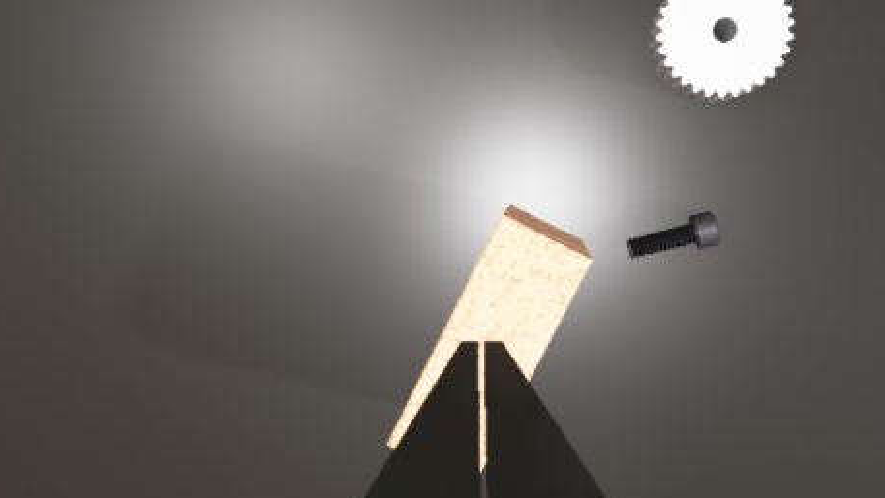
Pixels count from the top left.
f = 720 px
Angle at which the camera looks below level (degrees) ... 79°
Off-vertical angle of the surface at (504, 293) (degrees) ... 90°
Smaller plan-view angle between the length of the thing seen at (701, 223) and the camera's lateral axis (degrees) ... 16°
